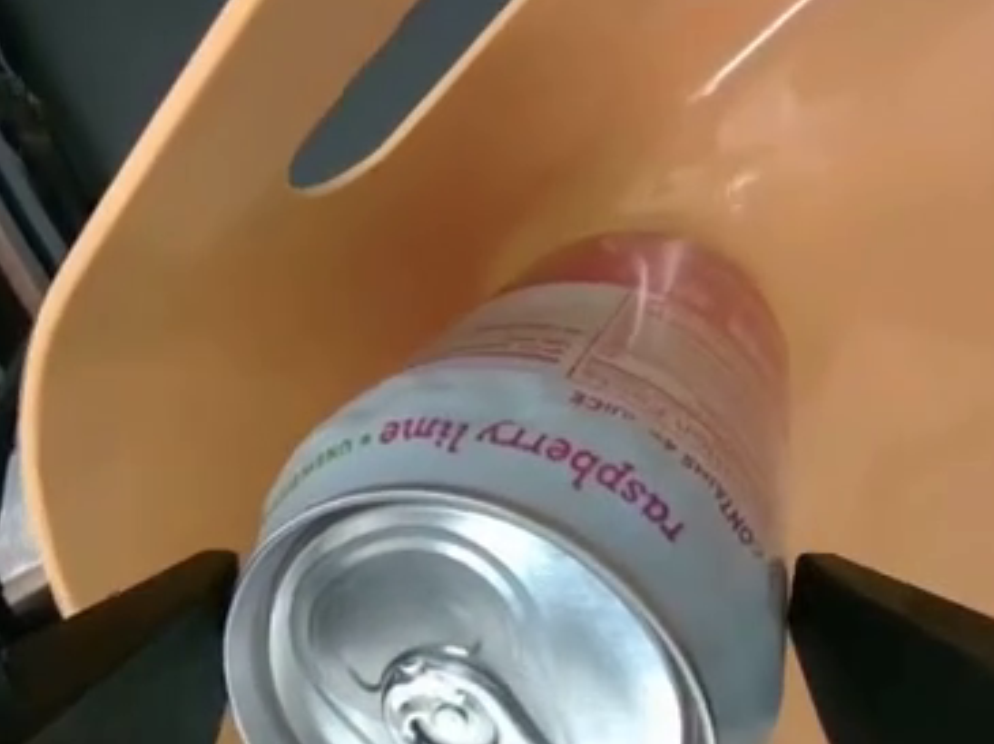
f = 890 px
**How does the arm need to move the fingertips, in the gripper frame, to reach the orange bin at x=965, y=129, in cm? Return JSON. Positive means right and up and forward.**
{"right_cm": 8.9, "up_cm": 5.5, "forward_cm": 7.8}

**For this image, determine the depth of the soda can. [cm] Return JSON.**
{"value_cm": 9.1}

